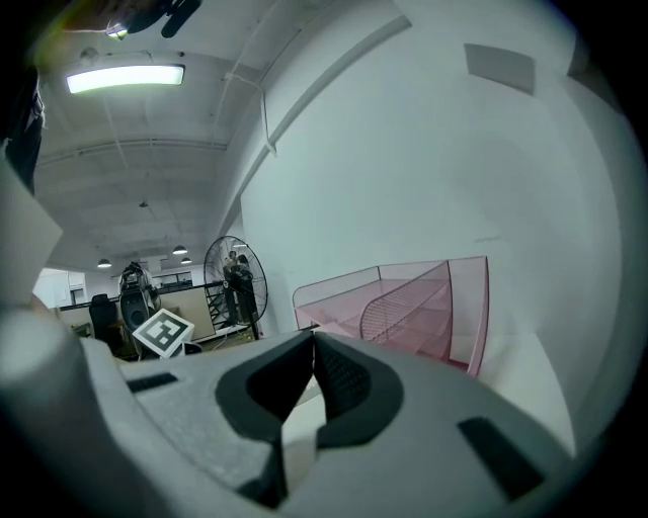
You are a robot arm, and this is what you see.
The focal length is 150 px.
In camera coordinates, the point at column 186, row 202 has a depth of 128.9 inches.
Looking at the point at column 289, row 300 and the point at column 384, row 184, the camera sits closer to the point at column 384, row 184.
Measured from the camera, the point at column 185, row 249 is 164.5 inches away.
The real-world distance between the point at column 384, row 184 and the point at column 289, row 300 is approximately 39.8 inches.
Taking depth into account, the point at column 186, row 202 and the point at column 219, row 332 are 139.0 inches apart.
The point at column 432, row 153 and the point at column 219, row 332 differ in depth, and the closer of them is the point at column 432, row 153.
The point at column 185, row 249 and the point at column 432, row 153 are 243.8 inches apart.
The estimated depth of the point at column 282, row 135 from the camera is 37.9 inches.
